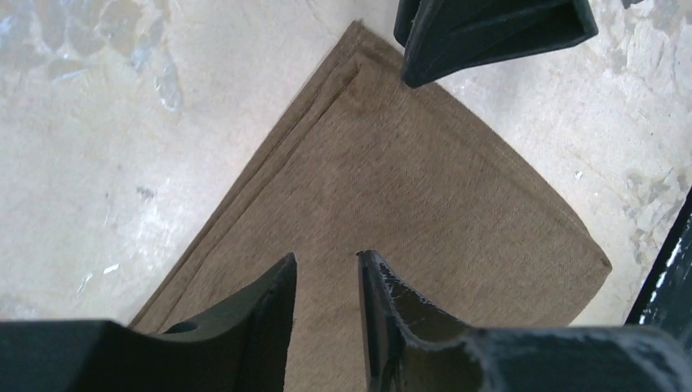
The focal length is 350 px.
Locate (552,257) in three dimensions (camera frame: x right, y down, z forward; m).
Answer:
(0.148, 0.043, 0.256)

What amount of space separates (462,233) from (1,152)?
0.280 m

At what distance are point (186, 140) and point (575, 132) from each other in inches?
10.15

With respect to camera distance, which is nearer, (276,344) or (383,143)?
(276,344)

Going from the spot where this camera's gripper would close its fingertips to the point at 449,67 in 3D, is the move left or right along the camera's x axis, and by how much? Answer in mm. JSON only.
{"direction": "right", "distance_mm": 53}

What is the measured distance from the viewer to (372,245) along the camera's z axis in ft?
0.767

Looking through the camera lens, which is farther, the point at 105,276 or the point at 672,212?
the point at 672,212

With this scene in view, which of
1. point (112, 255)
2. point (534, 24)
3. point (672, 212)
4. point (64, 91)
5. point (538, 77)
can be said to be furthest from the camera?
point (672, 212)

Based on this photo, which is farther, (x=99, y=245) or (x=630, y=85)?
(x=630, y=85)

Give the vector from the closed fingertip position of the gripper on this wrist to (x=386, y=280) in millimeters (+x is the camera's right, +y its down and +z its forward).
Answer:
(19, 1, -34)

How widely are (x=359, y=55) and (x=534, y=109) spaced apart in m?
0.124

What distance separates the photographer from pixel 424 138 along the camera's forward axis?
227mm

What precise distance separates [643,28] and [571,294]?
0.194 metres

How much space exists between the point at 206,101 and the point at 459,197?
0.560ft

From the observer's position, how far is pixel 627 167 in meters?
0.255

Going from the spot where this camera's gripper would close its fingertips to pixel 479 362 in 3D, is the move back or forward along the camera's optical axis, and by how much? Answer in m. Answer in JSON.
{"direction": "back", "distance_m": 0.111}

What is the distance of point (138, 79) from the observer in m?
0.196

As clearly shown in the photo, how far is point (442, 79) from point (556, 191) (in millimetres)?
117

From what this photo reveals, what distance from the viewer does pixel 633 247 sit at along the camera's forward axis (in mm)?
270

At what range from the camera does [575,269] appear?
26.1 centimetres

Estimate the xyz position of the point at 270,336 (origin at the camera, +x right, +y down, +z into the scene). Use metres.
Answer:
(-0.022, 0.037, 0.095)

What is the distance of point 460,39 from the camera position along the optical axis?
14.5cm

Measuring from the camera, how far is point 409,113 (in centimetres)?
22.2

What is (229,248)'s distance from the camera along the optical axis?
0.726 feet

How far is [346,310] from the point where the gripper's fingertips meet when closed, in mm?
105

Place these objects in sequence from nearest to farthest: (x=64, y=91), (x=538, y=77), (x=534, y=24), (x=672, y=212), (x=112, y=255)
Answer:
(x=534, y=24), (x=64, y=91), (x=112, y=255), (x=538, y=77), (x=672, y=212)

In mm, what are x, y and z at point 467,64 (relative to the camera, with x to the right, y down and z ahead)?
(52, -61, 158)
